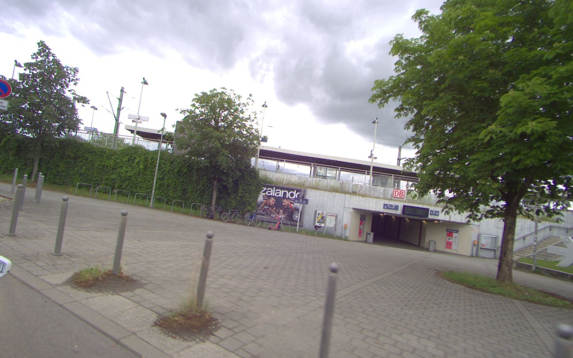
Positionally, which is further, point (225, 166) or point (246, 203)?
point (246, 203)

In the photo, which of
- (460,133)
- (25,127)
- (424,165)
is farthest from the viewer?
(25,127)

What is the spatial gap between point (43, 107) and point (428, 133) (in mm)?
22937

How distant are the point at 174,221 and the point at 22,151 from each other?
18.3m

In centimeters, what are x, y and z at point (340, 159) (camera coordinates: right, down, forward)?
(667, -340, 3714)

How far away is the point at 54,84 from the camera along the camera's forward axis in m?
19.5

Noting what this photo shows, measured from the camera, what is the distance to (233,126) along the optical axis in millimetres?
20425

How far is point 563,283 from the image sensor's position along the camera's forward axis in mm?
13030

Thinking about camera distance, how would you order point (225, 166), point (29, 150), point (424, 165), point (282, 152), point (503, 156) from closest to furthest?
point (503, 156), point (424, 165), point (225, 166), point (29, 150), point (282, 152)

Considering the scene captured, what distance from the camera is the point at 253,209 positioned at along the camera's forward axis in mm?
22844

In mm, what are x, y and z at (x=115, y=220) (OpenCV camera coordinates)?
(-5632, 1049, 9641)

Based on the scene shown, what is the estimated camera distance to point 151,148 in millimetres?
23040

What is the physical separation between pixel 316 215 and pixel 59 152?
19722 millimetres

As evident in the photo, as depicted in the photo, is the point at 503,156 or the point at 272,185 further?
the point at 272,185

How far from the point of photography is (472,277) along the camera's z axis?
9.74m

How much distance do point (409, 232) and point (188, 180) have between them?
21.5 meters

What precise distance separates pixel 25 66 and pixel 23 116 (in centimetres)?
328

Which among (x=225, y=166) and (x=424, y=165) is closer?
(x=424, y=165)

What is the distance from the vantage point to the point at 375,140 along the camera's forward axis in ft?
87.2

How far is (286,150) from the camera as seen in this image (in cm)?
3695

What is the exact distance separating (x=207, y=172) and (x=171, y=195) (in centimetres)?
316

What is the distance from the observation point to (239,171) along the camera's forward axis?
22911 millimetres

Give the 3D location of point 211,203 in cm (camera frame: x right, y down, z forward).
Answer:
(-591, 119, 2271)
